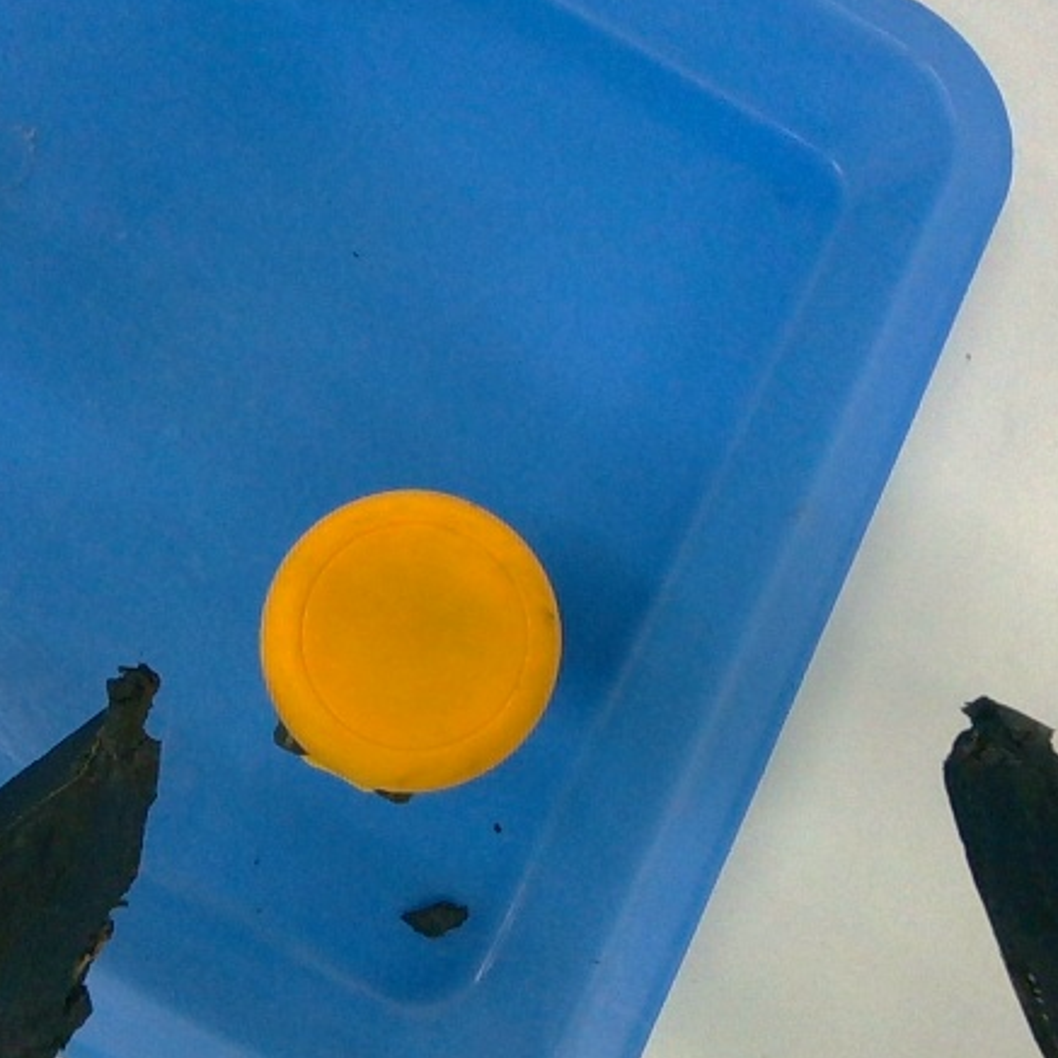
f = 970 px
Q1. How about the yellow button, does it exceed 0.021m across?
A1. Yes.

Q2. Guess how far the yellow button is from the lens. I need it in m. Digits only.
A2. 0.12

